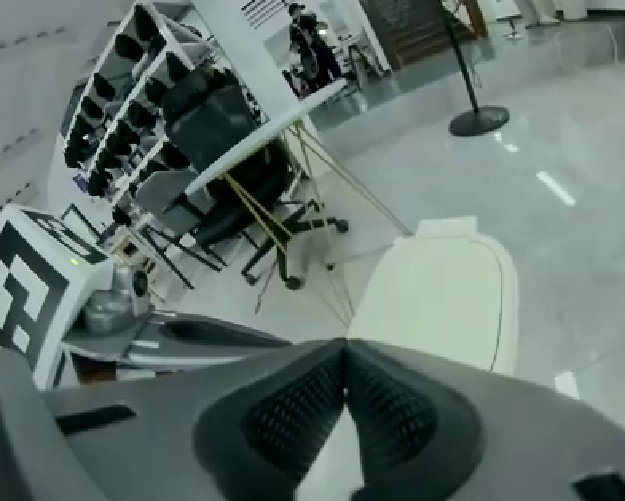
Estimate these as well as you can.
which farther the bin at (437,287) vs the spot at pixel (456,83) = spot at pixel (456,83)
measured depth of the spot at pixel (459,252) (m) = 0.32
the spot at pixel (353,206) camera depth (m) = 1.39
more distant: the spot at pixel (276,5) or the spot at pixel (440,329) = spot at pixel (276,5)
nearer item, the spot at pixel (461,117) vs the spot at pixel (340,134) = spot at pixel (461,117)
